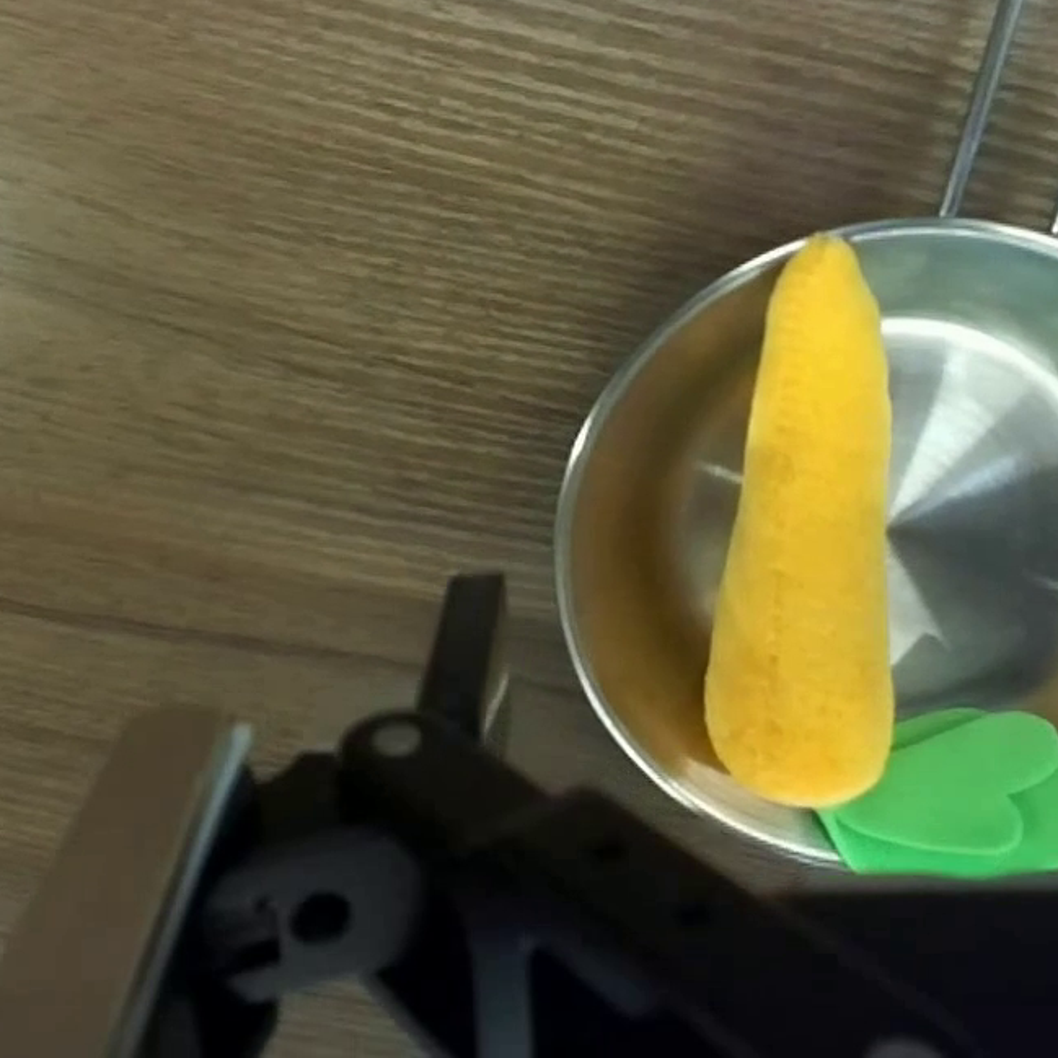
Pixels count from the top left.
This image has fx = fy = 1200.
Q1. What distance separates the shiny metal pan from the camera?
A1. Roughly 23.8cm from the viewpoint.

Q2. How long does the orange-yellow carrot plushie measure from end to end?
A2. My estimate is 9.5cm.

Q3. What's the orange-yellow carrot plushie's width?
A3. The orange-yellow carrot plushie: about 2.5cm.

Q4. Please estimate how far the orange-yellow carrot plushie at (802, 571) lies from the shiny metal pan at (1055, 341).
A4. roughly 8.2cm

